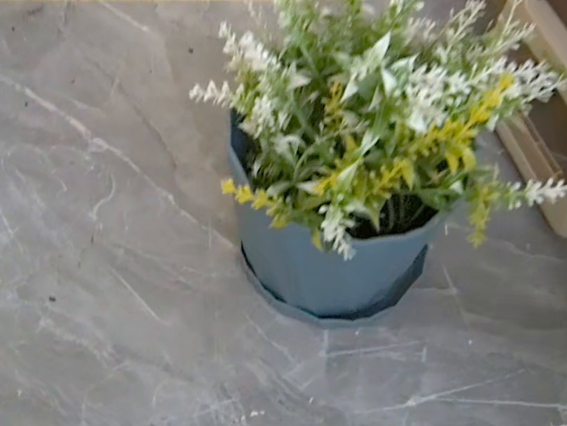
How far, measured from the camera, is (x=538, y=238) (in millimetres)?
451

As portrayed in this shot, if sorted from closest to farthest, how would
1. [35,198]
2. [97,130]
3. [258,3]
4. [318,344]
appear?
[318,344], [35,198], [97,130], [258,3]

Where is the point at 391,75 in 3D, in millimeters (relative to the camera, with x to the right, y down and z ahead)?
(41, -50, 244)

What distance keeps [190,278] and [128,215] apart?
0.235ft

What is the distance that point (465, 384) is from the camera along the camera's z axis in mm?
382

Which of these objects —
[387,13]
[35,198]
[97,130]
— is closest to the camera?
[387,13]

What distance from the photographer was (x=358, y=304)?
36.5cm

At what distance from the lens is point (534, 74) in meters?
0.29

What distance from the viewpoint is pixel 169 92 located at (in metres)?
0.50

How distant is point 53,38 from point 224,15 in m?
0.16

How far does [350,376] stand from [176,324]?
0.12 metres

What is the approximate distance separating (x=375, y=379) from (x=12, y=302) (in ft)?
0.84

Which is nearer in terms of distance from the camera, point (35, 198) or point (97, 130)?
point (35, 198)

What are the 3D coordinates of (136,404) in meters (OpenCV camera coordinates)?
(-0.096, 0.116, 0.350)

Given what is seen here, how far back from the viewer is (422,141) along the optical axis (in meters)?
0.26

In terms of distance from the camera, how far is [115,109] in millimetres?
483

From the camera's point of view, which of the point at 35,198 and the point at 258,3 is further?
the point at 258,3

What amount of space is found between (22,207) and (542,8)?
1.318 ft

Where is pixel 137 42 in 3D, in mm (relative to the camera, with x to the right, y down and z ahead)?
(-139, -147, 530)

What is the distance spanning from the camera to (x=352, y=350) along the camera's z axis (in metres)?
0.39

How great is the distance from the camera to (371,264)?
309 millimetres

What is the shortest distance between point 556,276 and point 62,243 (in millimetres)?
358
